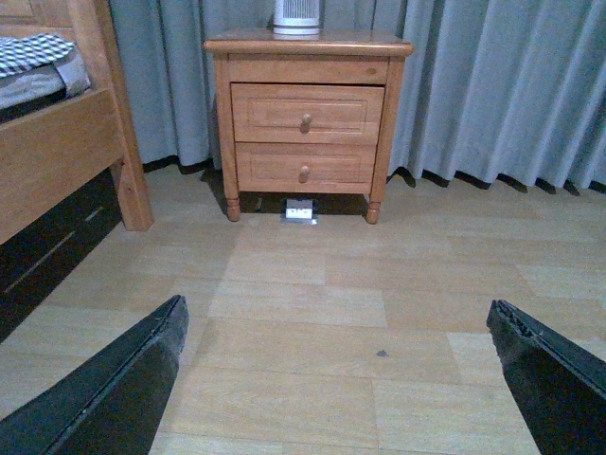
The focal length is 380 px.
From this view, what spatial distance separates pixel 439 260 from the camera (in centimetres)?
100.6

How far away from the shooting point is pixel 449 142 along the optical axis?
1224 millimetres

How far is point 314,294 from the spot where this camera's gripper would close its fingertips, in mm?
790

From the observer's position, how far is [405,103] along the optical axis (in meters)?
1.184

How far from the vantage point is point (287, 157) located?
3.249 feet

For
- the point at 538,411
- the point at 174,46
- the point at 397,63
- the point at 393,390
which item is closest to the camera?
the point at 538,411

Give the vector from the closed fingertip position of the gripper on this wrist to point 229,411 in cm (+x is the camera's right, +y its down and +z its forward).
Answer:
(-13.1, 27.8, 52.7)

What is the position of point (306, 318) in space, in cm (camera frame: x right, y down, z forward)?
(0.8, 18.5, 81.6)

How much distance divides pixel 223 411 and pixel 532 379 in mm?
633

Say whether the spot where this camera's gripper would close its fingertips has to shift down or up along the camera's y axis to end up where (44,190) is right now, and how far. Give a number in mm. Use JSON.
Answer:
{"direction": "up", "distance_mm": 99}

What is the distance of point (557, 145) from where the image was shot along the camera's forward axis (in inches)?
48.64

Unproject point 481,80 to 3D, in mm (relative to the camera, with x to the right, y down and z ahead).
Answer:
(538, -459, 1127)

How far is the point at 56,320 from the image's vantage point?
792 millimetres

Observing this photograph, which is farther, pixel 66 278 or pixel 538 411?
pixel 66 278

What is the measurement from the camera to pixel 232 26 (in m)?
1.044

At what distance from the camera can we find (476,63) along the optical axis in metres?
1.056

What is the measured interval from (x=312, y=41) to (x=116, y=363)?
0.905 meters

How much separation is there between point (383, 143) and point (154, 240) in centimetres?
68.1

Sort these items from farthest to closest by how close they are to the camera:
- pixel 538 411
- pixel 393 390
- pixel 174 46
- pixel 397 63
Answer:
1. pixel 174 46
2. pixel 397 63
3. pixel 393 390
4. pixel 538 411

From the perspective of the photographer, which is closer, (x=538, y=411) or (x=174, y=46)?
(x=538, y=411)

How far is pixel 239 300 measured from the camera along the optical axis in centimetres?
86.2

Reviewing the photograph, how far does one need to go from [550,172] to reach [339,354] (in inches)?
41.44

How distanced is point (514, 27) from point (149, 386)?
4.251 ft

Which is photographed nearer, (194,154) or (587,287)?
(587,287)

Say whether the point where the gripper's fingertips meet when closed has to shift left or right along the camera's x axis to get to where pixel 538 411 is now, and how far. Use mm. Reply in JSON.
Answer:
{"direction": "right", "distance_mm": 44}

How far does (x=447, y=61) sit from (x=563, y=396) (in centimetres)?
120.1

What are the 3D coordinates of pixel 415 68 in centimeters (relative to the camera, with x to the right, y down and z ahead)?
(33.4, -48.7, 111.6)
